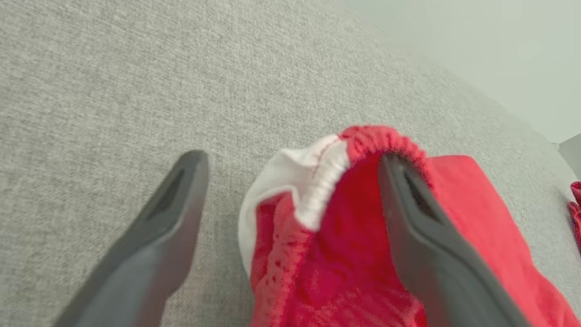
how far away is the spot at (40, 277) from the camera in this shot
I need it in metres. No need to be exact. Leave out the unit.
0.11
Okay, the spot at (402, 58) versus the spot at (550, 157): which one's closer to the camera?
spot at (402, 58)
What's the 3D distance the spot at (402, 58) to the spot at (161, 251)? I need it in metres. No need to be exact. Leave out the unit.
0.32
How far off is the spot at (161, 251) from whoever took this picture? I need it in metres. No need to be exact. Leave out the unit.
0.08
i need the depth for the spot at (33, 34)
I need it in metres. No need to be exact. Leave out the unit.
0.14
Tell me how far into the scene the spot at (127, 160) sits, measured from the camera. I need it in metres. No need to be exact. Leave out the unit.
0.14
